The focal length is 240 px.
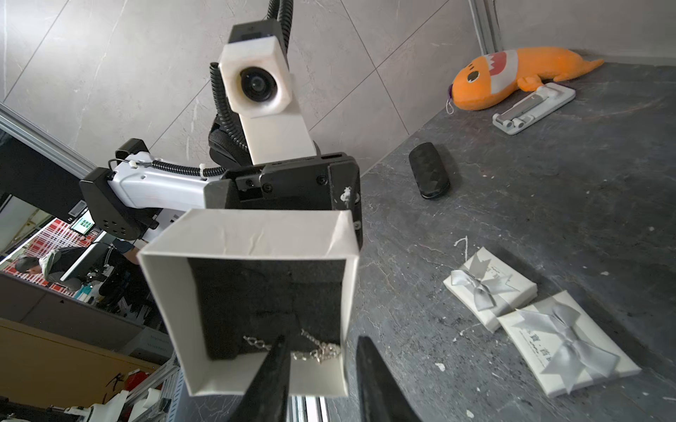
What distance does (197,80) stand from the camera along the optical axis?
579 mm

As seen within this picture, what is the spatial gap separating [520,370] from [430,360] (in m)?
0.10

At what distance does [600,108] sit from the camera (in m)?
0.38

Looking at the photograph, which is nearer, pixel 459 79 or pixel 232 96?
pixel 232 96

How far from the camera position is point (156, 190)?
29.4 cm

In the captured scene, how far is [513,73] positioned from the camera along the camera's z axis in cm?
46.9

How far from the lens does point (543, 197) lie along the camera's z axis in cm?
35.7

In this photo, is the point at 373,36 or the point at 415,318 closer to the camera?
the point at 415,318

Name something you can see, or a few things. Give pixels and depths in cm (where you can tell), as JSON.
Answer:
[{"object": "black case", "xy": [427, 175], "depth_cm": 48.8}, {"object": "silver chain necklace", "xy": [316, 353]}, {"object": "held box", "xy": [490, 288], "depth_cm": 30.1}]

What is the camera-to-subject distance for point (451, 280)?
339 mm

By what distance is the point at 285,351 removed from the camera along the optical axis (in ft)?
0.29

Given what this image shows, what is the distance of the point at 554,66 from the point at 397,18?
35.2 centimetres

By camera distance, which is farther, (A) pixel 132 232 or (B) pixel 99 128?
(B) pixel 99 128

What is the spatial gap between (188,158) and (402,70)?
64.1 centimetres

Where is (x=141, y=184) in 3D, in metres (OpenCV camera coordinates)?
(-0.227, -0.032, 0.292)

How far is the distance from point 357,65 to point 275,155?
1.923 ft

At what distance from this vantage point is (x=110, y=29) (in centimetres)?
50.5

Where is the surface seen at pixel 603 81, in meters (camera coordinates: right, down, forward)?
(0.468, -0.204, 0.398)
